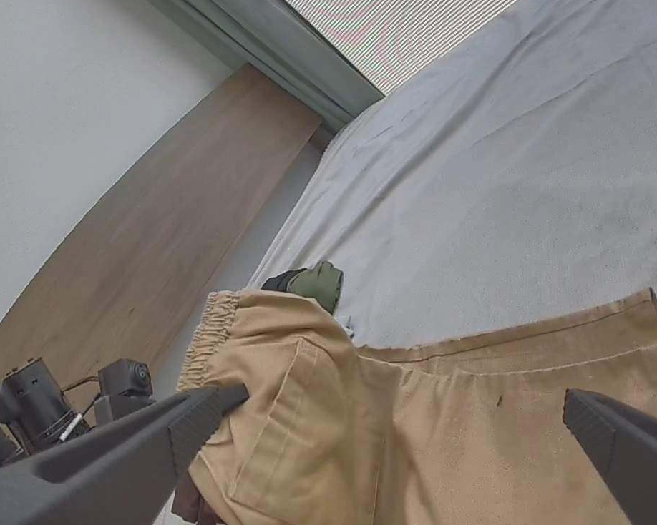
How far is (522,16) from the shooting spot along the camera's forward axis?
66.4 cm

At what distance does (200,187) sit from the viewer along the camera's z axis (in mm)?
1134

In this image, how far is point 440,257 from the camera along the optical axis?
43.2 cm

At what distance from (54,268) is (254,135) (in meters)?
0.767

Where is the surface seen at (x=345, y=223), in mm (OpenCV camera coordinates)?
(33, -79, 754)

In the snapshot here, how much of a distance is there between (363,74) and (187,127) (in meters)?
0.664

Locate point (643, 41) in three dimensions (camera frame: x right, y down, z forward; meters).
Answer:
(0.378, -0.262, 0.299)

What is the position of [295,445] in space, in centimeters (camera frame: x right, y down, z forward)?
(-2.3, 11.7, 23.0)

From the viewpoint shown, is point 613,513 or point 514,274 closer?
point 613,513

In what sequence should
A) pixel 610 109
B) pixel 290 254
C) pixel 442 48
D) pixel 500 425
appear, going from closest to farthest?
pixel 500 425 → pixel 610 109 → pixel 290 254 → pixel 442 48

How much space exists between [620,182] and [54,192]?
1.245 m

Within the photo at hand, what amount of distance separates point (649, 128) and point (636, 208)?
3.81 inches

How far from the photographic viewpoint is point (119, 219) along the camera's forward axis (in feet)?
3.245

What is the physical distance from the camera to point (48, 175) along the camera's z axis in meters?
0.935

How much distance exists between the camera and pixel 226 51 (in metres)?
1.318

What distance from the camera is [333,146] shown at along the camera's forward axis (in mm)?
1349

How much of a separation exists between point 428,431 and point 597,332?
0.508 ft

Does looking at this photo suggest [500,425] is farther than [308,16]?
No

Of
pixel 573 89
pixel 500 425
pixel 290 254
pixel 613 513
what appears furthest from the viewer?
pixel 290 254

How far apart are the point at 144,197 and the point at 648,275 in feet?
3.775

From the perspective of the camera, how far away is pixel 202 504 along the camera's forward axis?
474 mm

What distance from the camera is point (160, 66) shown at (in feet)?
4.003
